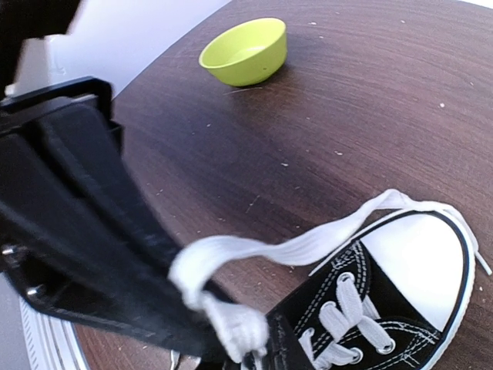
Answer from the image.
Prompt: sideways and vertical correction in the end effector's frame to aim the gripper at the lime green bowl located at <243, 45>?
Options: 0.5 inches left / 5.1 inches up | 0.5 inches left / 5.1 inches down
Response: 0.5 inches left / 5.1 inches up

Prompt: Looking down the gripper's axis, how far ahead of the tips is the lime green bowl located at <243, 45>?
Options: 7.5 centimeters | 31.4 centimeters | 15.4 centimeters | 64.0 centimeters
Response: 31.4 centimeters

